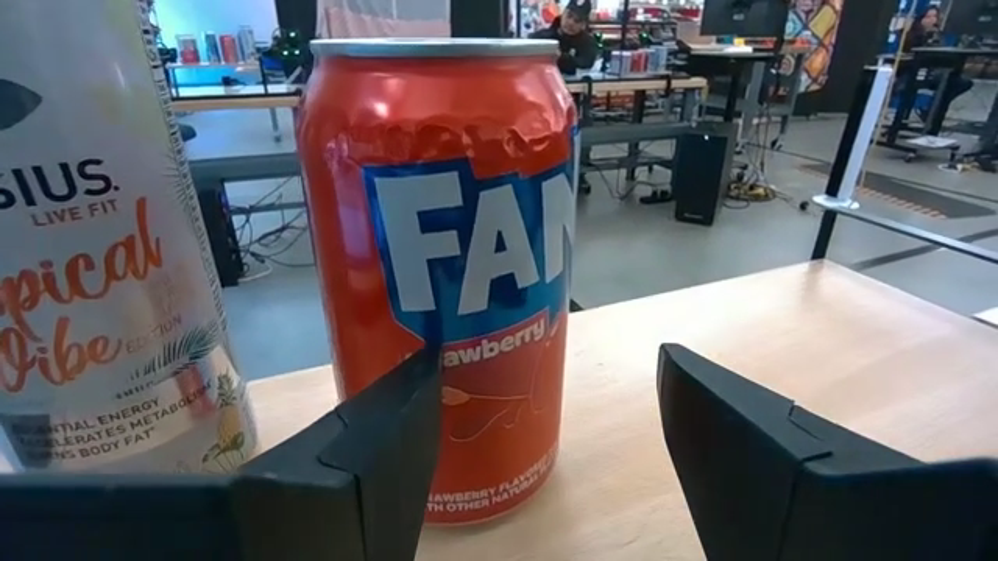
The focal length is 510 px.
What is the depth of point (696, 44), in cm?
383.5
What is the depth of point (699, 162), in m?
3.229
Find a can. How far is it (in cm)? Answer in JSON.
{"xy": [438, 131], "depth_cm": 9.2}
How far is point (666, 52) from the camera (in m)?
3.322
